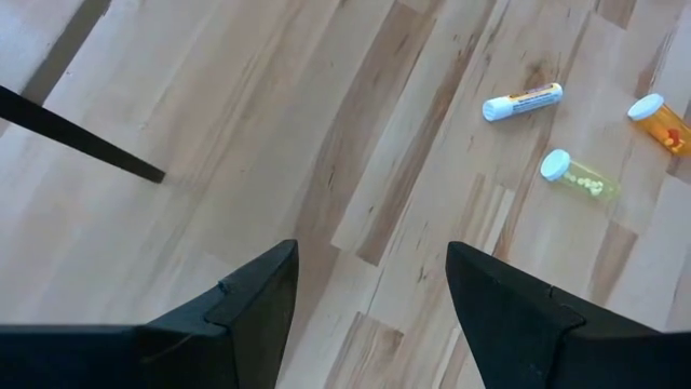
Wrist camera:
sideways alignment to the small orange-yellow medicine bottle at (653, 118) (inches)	right: 11
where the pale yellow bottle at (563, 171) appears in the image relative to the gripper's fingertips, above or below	above
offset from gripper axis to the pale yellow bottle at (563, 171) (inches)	right: 7, down: 1
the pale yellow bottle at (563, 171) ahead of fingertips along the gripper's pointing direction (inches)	8
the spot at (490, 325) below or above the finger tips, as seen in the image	below
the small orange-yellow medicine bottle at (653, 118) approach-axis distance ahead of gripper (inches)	9
